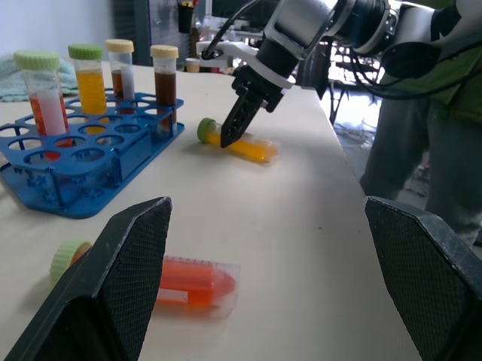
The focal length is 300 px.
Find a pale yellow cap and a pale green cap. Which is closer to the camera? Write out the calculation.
Pale yellow cap: at (166, 52), depth ≈ 37.1 cm
Pale green cap: at (79, 52), depth ≈ 31.5 cm
Compare the depths: 31.5 < 37.1
Closer to the camera: pale green cap
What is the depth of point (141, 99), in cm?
41.7
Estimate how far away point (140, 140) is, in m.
0.32
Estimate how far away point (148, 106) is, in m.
0.40
